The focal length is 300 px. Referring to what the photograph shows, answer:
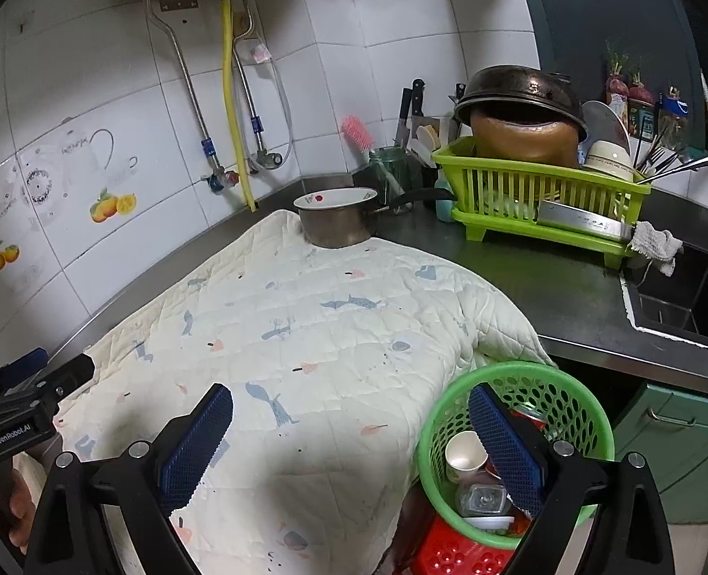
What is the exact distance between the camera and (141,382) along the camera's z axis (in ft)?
1.312

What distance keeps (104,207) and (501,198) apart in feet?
2.406

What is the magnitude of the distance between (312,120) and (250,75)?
8.20 inches

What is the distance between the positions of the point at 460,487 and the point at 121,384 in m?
0.595

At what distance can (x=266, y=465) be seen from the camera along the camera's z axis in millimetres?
271

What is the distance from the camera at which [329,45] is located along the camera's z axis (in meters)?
0.576

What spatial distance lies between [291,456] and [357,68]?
88.0cm

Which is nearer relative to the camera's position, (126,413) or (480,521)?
(480,521)

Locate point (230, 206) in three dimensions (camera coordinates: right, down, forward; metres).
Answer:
(-0.290, -0.194, 0.659)

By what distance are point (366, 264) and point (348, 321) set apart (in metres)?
0.155

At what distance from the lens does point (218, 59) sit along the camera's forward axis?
0.509 metres

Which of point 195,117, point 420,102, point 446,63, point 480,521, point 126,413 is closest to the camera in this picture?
point 480,521

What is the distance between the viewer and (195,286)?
22.78 inches

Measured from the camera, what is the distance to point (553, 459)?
0.061m

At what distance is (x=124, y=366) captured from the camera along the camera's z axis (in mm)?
437

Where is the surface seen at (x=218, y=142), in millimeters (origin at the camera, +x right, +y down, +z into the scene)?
(-304, -333, 581)

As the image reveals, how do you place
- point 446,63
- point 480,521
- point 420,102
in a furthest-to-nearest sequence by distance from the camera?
point 420,102
point 446,63
point 480,521

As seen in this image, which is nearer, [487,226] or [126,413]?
[126,413]

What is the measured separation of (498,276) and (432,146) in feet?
1.328

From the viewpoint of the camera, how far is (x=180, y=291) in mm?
552

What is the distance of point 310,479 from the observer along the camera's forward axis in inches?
9.91

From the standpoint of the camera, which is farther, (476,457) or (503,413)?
(476,457)

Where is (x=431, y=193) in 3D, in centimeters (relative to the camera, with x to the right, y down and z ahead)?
(14.9, -18.3, 55.5)
